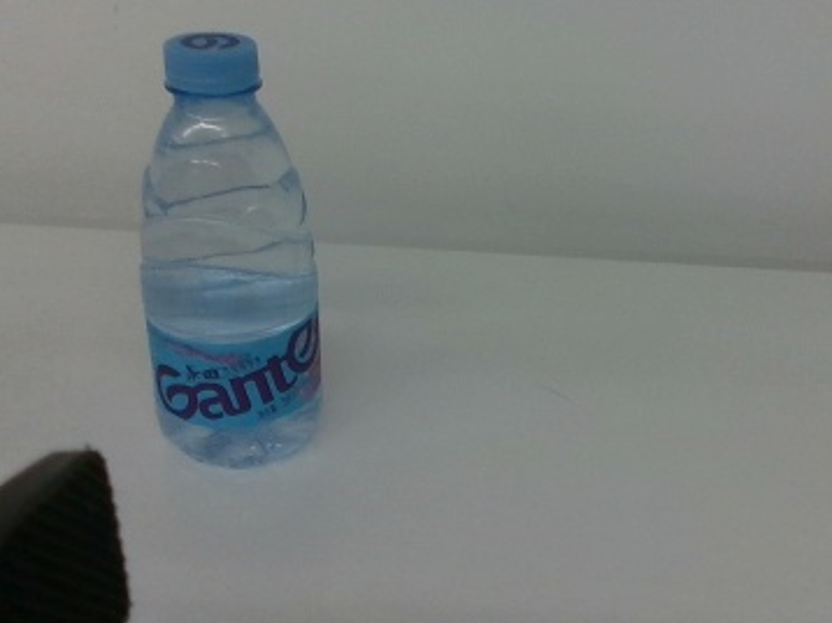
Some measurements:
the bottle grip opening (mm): 64
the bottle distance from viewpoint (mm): 396
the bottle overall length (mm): 171
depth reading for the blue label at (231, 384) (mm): 408
